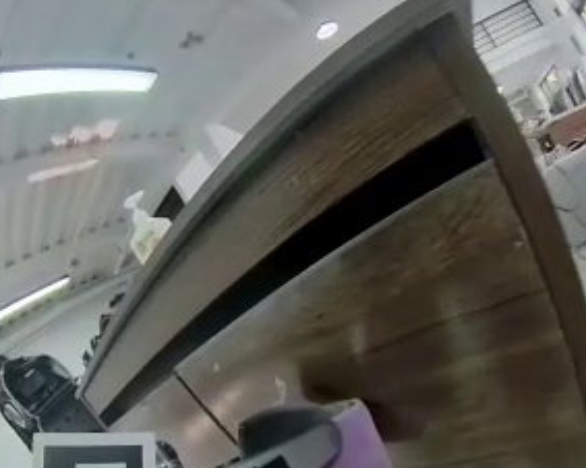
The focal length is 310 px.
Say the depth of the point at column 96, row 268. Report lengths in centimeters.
Depth: 482.0 centimeters.
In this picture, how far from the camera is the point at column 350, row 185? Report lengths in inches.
The camera is 7.5 inches from the point at column 350, row 185.
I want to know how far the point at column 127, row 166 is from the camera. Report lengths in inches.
About 151.0 inches.
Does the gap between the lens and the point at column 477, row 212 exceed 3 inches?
yes
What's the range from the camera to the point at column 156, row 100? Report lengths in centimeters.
Looks like 328.1 centimeters.
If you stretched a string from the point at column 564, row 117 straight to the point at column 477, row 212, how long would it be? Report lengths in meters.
About 2.588 meters apart.
